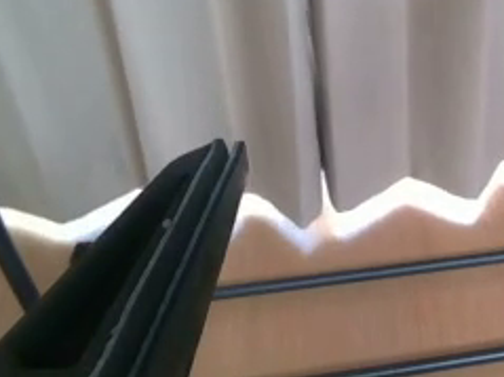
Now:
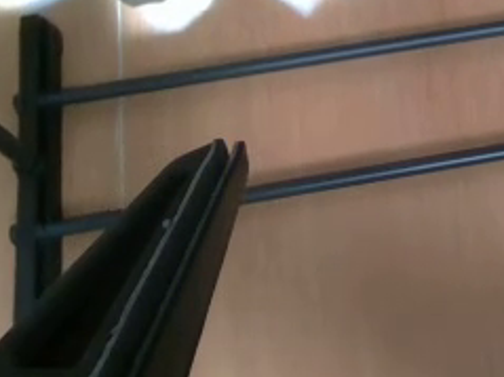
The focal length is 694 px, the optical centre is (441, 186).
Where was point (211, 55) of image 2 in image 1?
[227, 280]
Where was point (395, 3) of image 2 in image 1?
[387, 243]
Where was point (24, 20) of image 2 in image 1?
[78, 245]
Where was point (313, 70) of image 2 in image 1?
[316, 293]
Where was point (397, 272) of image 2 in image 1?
out of view
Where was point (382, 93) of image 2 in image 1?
[375, 312]
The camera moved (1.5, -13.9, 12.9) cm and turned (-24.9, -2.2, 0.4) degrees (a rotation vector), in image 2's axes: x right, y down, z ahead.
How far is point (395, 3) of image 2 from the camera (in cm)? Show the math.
In image 1: (387, 243)
Lens distortion: small
Corrected for the turn = (387, 243) rotated by (24.9, 2.2, -0.4) degrees = (411, -69)
Shift in y = -69 - 3 = -72 px
Pixels from centre = -69 - 186 = -255 px
Depth = (focal length * move down - pixels from centre * move ahead) / shift = (694 * (-13.9) - (-255) * 12.9) / (-72) = (-9646.6 - (-3289.5)) / (-72) = -6357.1 / (-72) = 88.3 cm
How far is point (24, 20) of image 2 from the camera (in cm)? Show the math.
In image 1: (78, 245)
Lens distortion: too large to triangulate
Depth by eye ~ 84.7 cm
